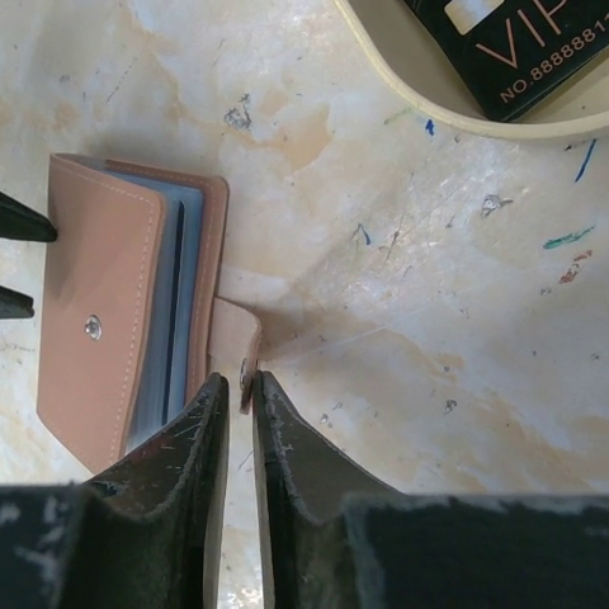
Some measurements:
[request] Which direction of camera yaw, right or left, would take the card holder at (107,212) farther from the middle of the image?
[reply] right
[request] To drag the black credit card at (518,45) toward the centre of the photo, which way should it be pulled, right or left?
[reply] left
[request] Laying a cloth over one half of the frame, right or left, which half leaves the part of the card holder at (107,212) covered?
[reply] left
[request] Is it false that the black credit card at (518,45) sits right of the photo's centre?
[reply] no
